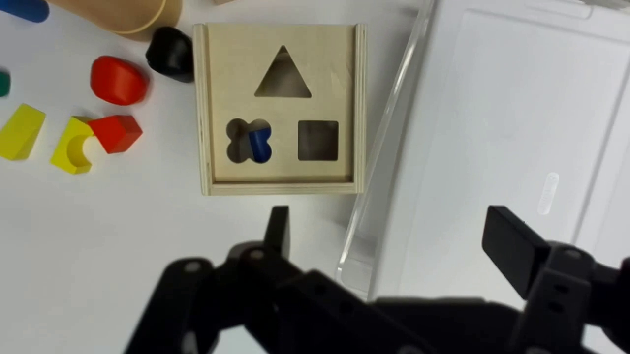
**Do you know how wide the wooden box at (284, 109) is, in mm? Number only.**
142

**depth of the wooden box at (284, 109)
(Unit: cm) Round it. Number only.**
31

